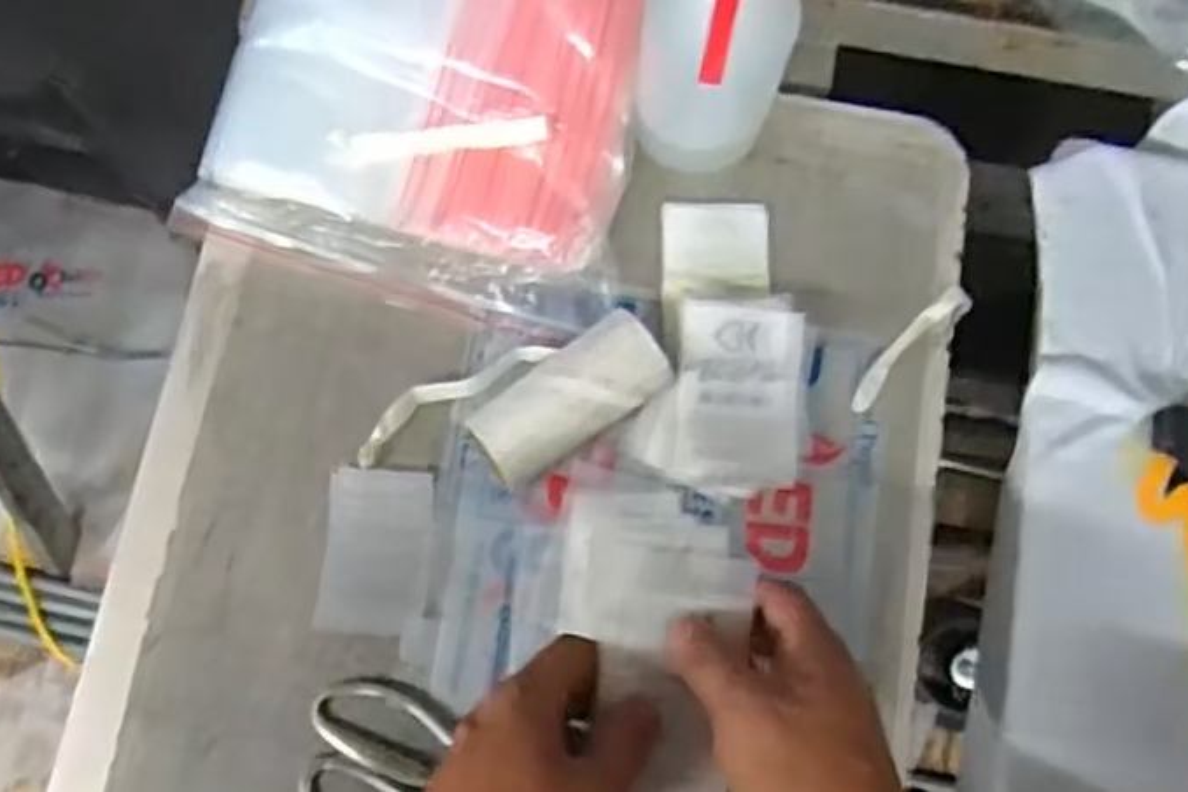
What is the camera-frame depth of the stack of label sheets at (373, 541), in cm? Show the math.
Opposite edges: (385, 469), (365, 635)
Physical span parallel to the image plane: about 8.5 cm
Span in pixels = sqrt((385 - 365)^2 + (635 - 469)^2) = 167 px
Focal length: about 1080 px
Distance from the camera = focal length * physical span / span in pixels = 1080 * 8.5 / 167 = 55.0 cm
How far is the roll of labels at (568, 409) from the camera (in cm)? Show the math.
Opposite edges: (486, 456), (654, 338)
Physical span parallel to the image plane: about 10.3 cm
Span in pixels = sqrt((654 - 486)^2 + (456 - 338)^2) = 205 px
Distance from the camera = focal length * physical span / span in pixels = 1080 * 10.3 / 205 = 54.3 cm
